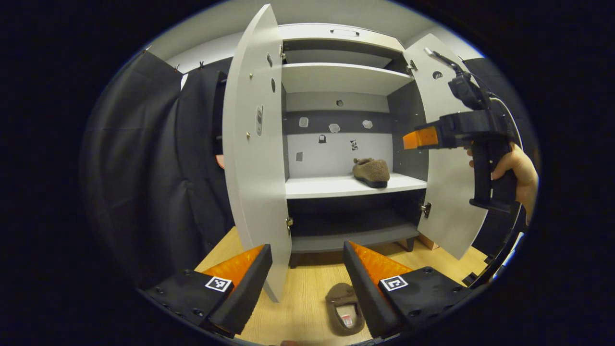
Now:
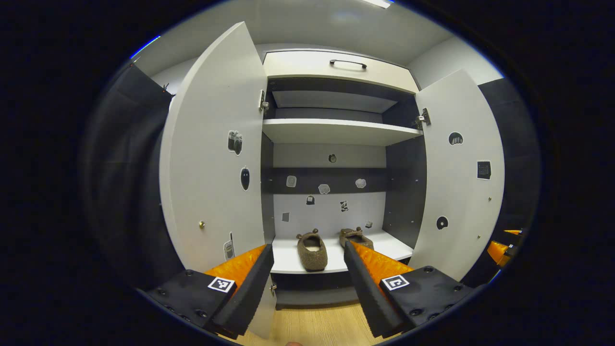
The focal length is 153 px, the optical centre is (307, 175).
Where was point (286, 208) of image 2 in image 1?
[300, 147]
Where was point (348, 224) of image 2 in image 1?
hidden
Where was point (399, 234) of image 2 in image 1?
[409, 172]
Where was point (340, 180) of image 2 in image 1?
[349, 121]
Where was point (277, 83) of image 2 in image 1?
[289, 45]
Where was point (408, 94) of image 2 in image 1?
[397, 52]
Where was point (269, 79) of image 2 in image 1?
[283, 41]
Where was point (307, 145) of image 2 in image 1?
[317, 93]
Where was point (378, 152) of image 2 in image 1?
[381, 100]
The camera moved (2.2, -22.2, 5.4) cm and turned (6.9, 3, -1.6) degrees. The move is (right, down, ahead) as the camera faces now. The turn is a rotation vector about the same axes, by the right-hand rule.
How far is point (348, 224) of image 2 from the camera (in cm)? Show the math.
Match in image 1: hidden, so can't triangulate
Depth by eye ≈ 65.9 cm
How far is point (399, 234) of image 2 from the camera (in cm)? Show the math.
Match in image 1: (409, 172)
Lens distortion: too large to triangulate
Depth by eye ≈ 51.6 cm
